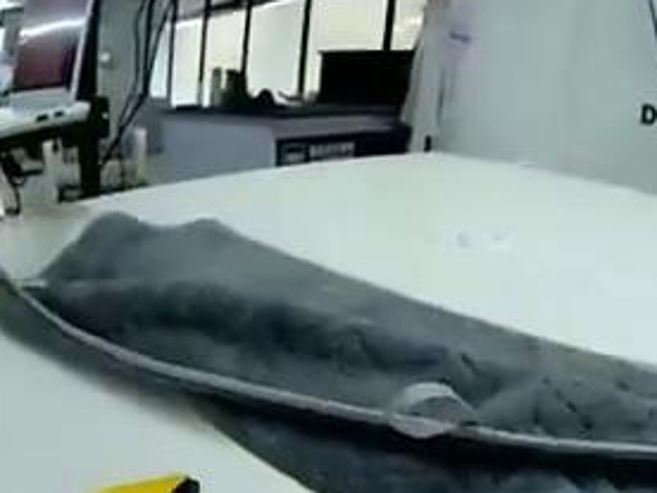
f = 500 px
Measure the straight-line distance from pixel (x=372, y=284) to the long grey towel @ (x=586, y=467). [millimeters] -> 219 millimeters
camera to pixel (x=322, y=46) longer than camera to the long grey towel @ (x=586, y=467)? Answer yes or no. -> Yes
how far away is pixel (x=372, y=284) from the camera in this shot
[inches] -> 14.5 inches
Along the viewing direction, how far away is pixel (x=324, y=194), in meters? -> 0.705 meters
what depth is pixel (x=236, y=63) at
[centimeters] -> 537.7 centimeters
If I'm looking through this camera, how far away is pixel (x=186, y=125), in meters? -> 2.824 meters
